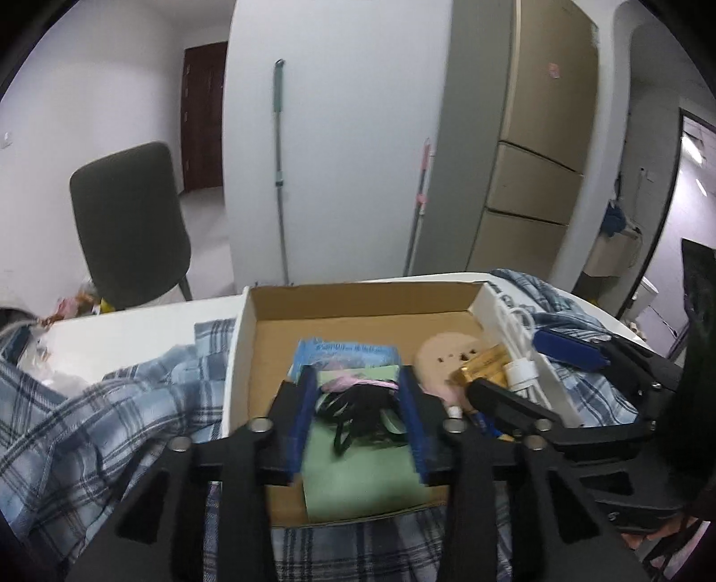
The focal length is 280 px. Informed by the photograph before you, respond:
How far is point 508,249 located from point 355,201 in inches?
28.18

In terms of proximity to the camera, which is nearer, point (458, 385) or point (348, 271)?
point (458, 385)

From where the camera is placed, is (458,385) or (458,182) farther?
(458,182)

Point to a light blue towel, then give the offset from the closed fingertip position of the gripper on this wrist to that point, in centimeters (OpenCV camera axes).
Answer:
(345,353), offset (-0.8, 0.1, 5.7)

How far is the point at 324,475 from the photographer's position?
0.13 m

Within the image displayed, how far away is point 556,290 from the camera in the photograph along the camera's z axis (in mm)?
357

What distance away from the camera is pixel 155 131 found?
1.98 m

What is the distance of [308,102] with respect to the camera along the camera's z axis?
0.90 meters

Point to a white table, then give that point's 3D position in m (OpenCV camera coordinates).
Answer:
[134, 322], at (-0.250, 0.023, 0.233)

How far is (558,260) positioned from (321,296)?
151.6 centimetres

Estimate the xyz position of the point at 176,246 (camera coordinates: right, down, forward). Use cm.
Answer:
(-64.1, -19.8, 80.3)

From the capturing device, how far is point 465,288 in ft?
0.89

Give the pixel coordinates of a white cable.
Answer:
(519,340)

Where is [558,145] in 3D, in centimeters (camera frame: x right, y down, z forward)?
(74.9, -58.5, 69.2)

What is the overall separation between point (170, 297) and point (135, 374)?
64.28 inches

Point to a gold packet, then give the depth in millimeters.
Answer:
[483, 365], 180 millimeters

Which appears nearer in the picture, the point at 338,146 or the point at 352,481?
the point at 352,481

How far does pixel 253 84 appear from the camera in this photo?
0.79 m

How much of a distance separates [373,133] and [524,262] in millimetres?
861

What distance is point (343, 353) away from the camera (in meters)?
0.19

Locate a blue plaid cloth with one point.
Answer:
(112,416)

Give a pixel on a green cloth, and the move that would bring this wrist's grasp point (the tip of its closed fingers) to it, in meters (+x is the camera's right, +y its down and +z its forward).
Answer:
[362, 475], offset (0.003, 0.060, -0.001)

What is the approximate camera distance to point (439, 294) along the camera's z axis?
270 millimetres
